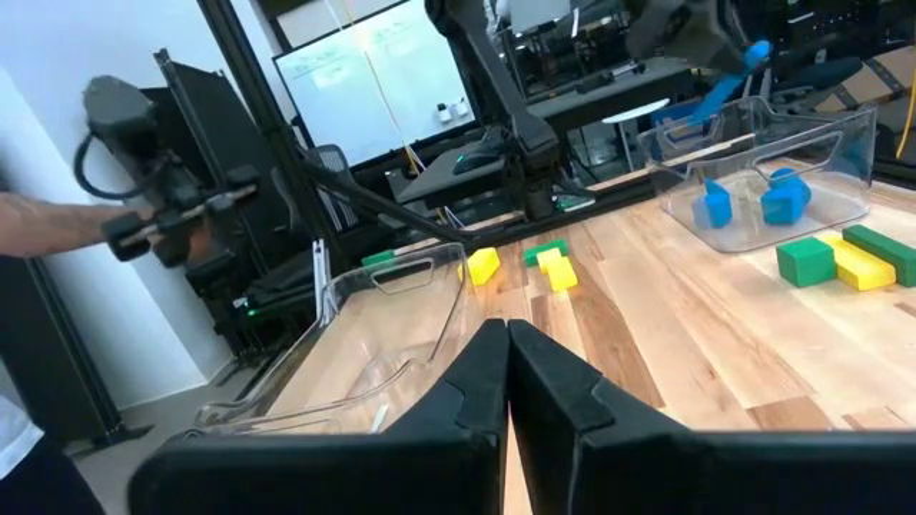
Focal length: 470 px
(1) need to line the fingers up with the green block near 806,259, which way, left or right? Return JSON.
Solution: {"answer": "right"}
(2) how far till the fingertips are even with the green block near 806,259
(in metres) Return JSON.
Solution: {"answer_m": 0.265}
